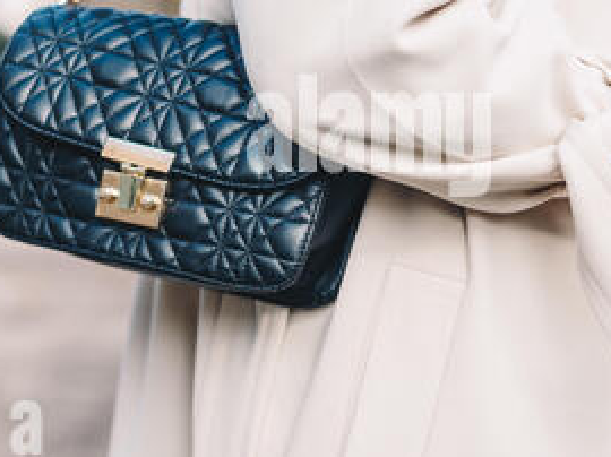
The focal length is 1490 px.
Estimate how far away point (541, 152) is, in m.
0.88
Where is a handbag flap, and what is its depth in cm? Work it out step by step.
Position in the image: (143, 91)
Endpoints: (7, 46), (308, 173)
Span in the image = √((308 - 7)² + (173 - 46)²) = 327 px
Actual span ≈ 20.8 cm
Depth = focal length × actual span / span in the image = 1490 × 20.8 / 327 = 94.8 cm
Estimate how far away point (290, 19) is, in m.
0.86
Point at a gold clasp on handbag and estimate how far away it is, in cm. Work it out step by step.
Position in the image: (134, 184)
Endpoints: (134, 143), (134, 225)
Span in the image = 225 - 143 = 82 px
Actual span ≈ 5.1 cm
Depth = focal length × actual span / span in the image = 1490 × 5.1 / 82 = 92.7 cm
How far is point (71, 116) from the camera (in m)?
0.95
